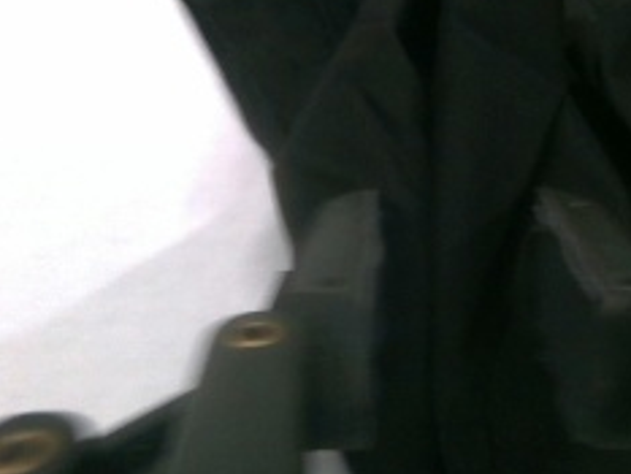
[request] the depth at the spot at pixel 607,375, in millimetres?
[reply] 68 millimetres.
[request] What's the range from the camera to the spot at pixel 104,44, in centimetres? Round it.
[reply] 15 centimetres.
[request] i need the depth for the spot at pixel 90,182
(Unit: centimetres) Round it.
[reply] 13 centimetres.
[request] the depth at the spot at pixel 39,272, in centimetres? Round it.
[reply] 12 centimetres.
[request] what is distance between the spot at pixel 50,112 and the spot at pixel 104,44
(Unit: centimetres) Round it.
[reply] 2 centimetres.
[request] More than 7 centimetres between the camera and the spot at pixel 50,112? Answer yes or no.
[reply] Yes.
